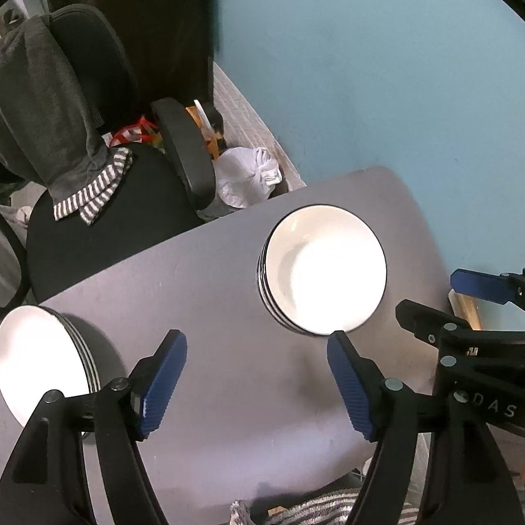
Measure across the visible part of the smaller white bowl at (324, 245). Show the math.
True size ~ 11.5 cm
Edges: (287, 215), (363, 323)
Size in pixels = sqrt((363 - 287)**2 + (323 - 215)**2) = 132 px
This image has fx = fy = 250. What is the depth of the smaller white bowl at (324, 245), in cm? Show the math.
Distance = focal length * true size / size in pixels = 250 * 11.5 / 132 = 21.8 cm
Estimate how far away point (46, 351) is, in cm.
22.0
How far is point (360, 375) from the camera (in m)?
0.080
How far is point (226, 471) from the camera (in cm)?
23.4
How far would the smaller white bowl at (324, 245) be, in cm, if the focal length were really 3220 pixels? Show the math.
Distance = focal length * true size / size in pixels = 3220 * 11.5 / 132 = 280.5 cm
